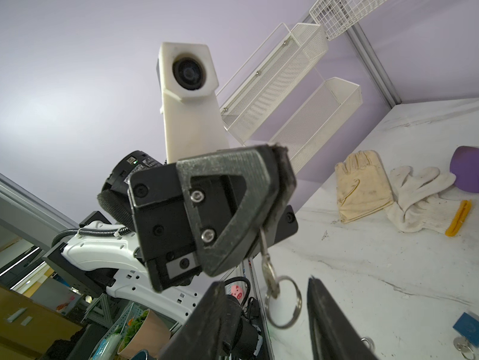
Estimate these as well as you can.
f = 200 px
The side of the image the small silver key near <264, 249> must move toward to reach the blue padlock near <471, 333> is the right.
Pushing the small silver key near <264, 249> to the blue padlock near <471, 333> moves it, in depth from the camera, farther
